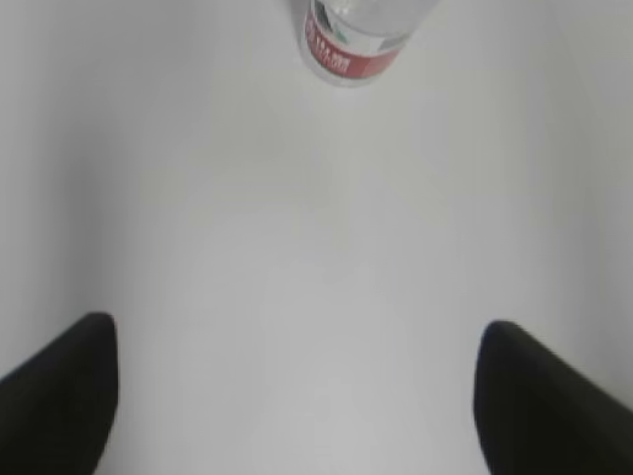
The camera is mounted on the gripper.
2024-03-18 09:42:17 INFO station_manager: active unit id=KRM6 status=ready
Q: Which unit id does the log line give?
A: KRM6
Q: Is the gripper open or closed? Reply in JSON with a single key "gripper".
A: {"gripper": "open"}
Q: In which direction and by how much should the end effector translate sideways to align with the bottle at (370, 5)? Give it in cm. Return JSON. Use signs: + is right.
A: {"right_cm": 3.3}
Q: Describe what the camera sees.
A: The view shows a mostly bare, pale surface. A clear container with a red and white label is partly in view at the top edge. Two dark gripper fingers show at the bottom left and bottom right corners.
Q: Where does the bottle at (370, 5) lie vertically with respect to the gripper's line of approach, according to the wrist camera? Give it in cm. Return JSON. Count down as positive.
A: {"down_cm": -5.0}
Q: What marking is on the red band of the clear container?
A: White lettering or characters
